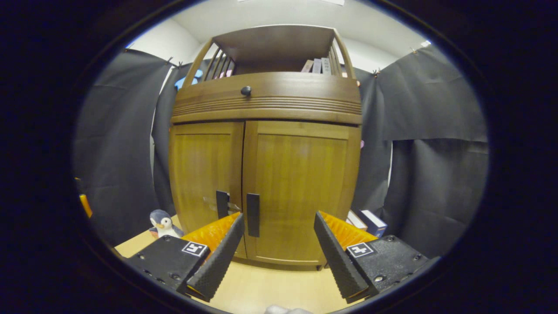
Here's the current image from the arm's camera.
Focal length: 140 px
What's the depth of the surface at (363, 98) in this frame?
75.9 centimeters
Measure the straight-line distance from the surface at (363, 85) to the surface at (365, 105).
19.9 centimeters
What distance separates the surface at (388, 156) from the camera?
79.4 centimeters
I'd like the distance from the camera to the surface at (365, 105).
76.5 centimeters
